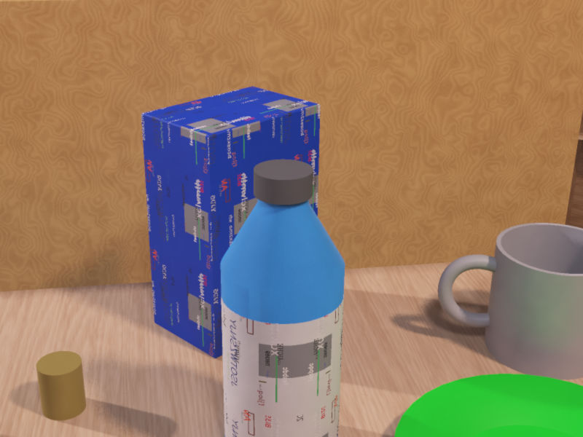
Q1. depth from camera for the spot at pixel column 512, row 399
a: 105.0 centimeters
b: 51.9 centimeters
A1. b: 51.9 centimeters

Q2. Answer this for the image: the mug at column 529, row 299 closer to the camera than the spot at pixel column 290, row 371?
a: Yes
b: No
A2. b: No

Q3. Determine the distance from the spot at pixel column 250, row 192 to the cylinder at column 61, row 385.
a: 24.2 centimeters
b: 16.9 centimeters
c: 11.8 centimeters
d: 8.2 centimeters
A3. b: 16.9 centimeters

